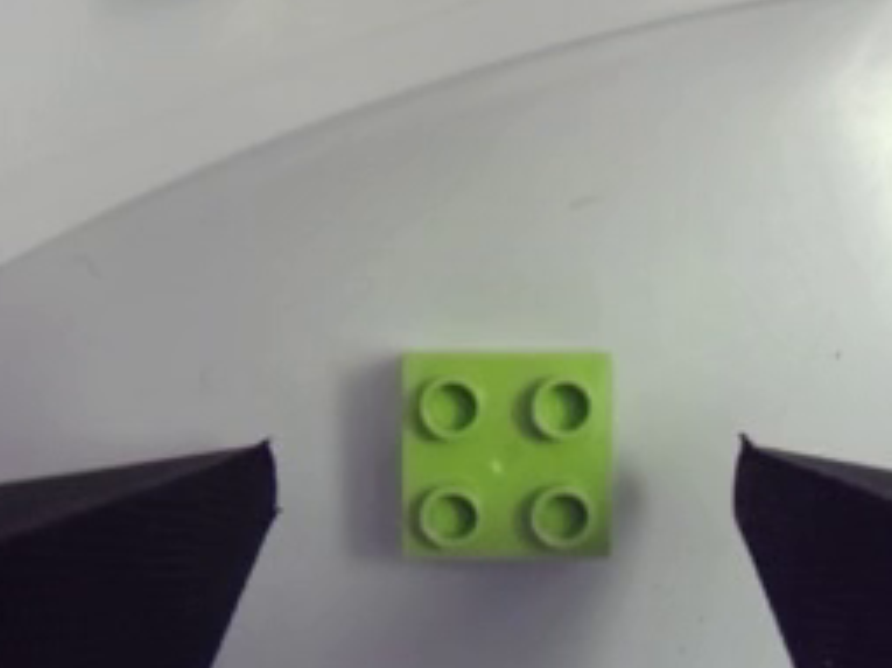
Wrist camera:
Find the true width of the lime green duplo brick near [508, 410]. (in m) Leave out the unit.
0.030
